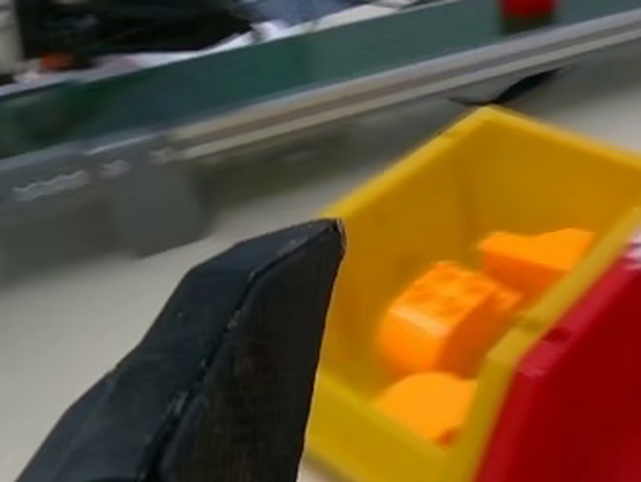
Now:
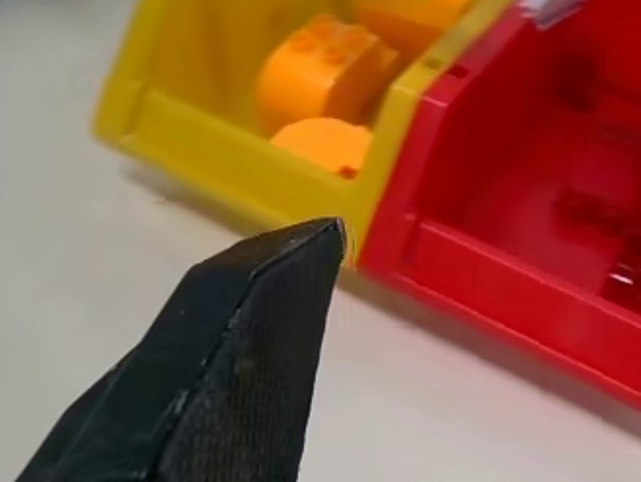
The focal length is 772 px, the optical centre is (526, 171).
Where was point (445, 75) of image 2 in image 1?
[542, 339]
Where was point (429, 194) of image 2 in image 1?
[521, 473]
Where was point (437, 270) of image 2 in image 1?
out of view
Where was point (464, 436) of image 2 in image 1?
out of view
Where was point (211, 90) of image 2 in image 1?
[336, 340]
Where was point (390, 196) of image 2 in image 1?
[484, 471]
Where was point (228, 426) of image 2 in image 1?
on the gripper
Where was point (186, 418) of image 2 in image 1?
on the gripper
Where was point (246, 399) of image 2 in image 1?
on the gripper
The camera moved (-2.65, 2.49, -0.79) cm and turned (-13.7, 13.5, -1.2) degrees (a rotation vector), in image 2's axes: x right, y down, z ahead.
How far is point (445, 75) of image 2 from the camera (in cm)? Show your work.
Match in image 1: (542, 339)
Lens distortion: small
Without the rotation = (542, 339) rotated by (13.7, -13.5, 1.2) degrees = (357, 151)
Disparity in x = 357 - 445 = -88 px
Pixels from centre = 357 - 526 = -169 px
Depth = (focal length * move right - pixels from centre * move ahead) / disparity = (772 * (-2.65) - (-169) * (-0.79)) / (-88) = (-2045.8 - 133.51) / (-88) = -2179.31 / (-88) = 24.8 cm
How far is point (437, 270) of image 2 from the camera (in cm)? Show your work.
Match in image 1: out of view, so can't triangulate
Depth by eye ~ 24.7 cm
